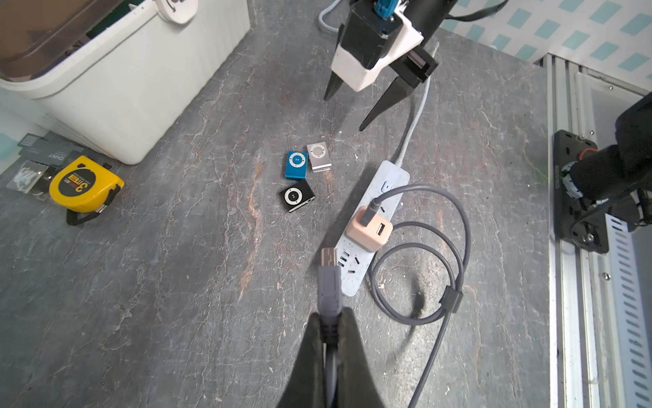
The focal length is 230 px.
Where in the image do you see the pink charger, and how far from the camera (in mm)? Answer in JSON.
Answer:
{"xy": [368, 231], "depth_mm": 230}

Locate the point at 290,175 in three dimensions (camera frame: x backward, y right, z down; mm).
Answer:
(-313, -53, -29)

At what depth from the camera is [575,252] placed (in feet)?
1.08

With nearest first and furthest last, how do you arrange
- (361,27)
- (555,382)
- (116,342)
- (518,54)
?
(361,27) < (116,342) < (555,382) < (518,54)

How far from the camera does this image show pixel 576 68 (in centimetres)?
49.8

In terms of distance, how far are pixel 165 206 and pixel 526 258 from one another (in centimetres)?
49.0

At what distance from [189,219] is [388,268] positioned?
25.9 centimetres

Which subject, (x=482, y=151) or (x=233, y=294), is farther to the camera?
(x=482, y=151)

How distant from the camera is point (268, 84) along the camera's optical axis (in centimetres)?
38.3

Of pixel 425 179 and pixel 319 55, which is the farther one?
pixel 319 55

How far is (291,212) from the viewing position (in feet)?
0.99

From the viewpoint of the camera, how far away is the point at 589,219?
0.33m

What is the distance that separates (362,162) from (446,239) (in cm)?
15.2

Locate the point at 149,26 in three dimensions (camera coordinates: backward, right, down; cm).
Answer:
(-23.7, -18.8, -16.7)

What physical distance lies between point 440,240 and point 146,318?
1.188ft

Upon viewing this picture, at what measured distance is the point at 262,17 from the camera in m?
0.45

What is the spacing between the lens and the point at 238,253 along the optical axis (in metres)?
0.28

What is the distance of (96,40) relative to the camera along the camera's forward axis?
202 mm

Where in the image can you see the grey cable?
(467, 228)
